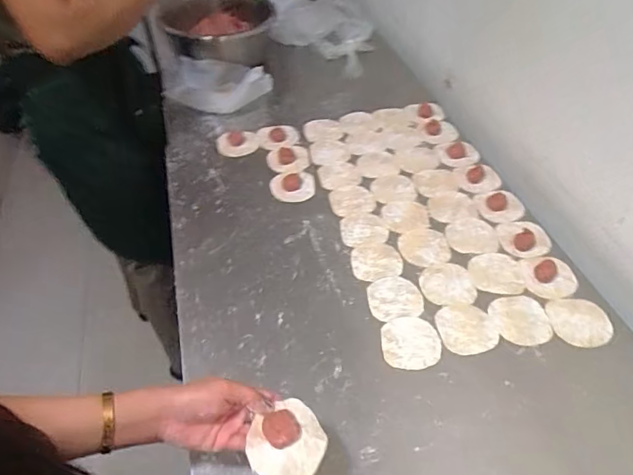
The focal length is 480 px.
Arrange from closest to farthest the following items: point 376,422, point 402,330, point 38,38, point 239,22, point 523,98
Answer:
point 376,422
point 402,330
point 38,38
point 523,98
point 239,22

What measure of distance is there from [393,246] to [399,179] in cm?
17.6

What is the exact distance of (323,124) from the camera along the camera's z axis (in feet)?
3.407

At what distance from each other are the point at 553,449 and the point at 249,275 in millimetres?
463

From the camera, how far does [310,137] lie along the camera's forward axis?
100.6 cm

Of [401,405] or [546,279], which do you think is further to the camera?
[546,279]

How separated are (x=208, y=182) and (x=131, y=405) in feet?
1.748

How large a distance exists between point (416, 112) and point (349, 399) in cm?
68.4

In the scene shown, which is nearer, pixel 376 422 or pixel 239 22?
pixel 376 422

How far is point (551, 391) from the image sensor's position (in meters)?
0.600

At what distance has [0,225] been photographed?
1.550 m

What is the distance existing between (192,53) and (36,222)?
31.92 inches

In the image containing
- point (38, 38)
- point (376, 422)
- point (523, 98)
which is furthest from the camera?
point (523, 98)

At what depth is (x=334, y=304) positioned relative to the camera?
703 mm

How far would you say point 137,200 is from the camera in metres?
1.212

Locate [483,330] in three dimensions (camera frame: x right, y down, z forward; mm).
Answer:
(231, 129, 661)

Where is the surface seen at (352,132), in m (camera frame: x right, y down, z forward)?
(0.076, -0.225, 1.019)

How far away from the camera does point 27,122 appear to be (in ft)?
3.539

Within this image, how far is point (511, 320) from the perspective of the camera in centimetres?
67.1

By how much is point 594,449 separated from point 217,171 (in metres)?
0.733

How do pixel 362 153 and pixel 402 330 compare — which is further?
pixel 362 153

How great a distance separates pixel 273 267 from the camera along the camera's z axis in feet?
2.466

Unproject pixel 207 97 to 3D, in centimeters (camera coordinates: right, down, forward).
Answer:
(-24.6, -31.8, 107.8)
